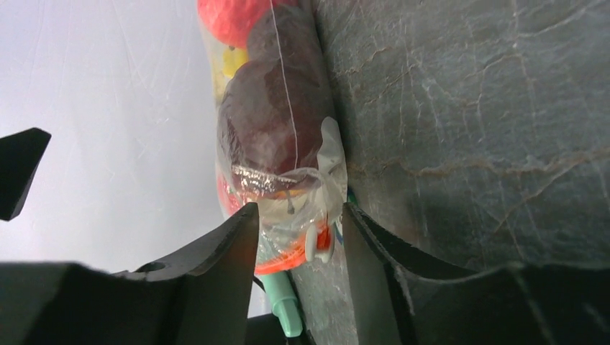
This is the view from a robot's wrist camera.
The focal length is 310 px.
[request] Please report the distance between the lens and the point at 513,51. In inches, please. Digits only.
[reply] 3.2
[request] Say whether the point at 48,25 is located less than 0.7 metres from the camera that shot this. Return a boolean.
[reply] true
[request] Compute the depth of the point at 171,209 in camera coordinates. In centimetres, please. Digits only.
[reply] 59.8
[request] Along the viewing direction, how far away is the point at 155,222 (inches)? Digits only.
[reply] 23.4
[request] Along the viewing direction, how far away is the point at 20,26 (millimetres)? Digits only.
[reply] 475
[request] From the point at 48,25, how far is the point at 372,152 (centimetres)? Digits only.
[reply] 58.7
